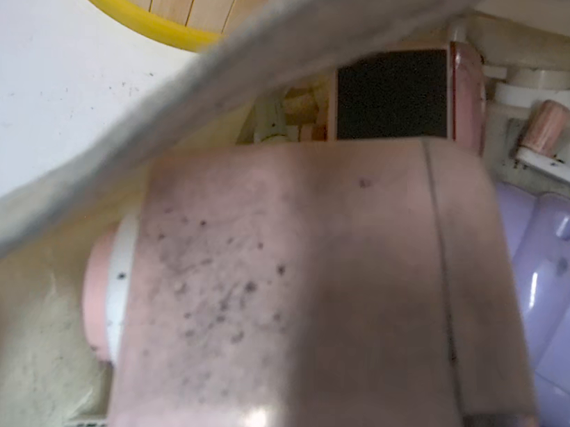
Which one is farther, camera-wise: the surface at (56, 116) or the surface at (536, 327)?

surface at (56, 116)

Estimate how far from the lens the surface at (27, 57) is. Measure in cm. Leave out the unit.

22.6

Given 40 centimetres, is the surface at (515, 155) nearer the camera than that?

Yes.

Not the pixel distance, the real one: how far is the surface at (515, 155) from the surface at (27, 57), in cm? Leave out the unit.

22.2

Between the surface at (557, 146) and the surface at (57, 50), how much farther out is the latter, in cm? Leave out the unit.

5.6

Camera-to-surface at (12, 26) range, in cm? Leave out the unit.

22.9

